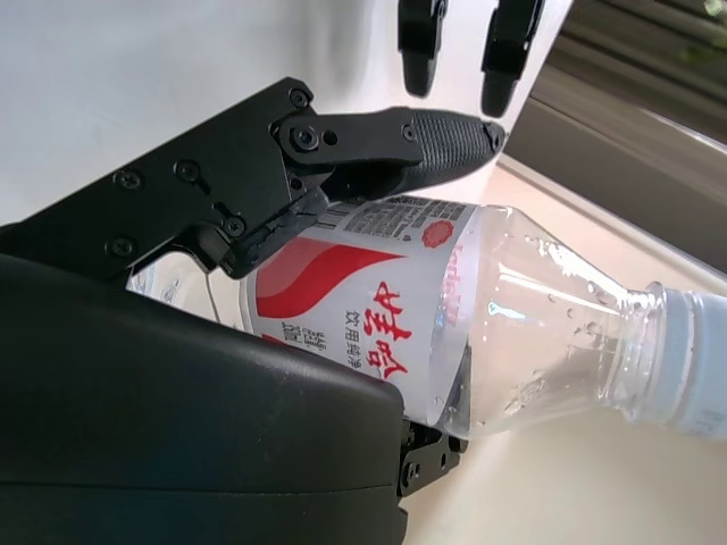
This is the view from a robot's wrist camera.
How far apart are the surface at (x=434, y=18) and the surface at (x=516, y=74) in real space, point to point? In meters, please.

It's about 0.060 meters.

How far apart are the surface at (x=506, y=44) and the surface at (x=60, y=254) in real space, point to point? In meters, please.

It's about 0.259 meters.

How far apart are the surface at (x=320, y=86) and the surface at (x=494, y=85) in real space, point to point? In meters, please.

It's about 0.109 meters.

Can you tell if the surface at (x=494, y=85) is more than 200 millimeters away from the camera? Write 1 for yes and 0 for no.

1

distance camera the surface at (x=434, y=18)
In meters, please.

Its depth is about 0.252 meters.

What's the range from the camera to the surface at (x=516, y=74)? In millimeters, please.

It's about 269 millimeters away.

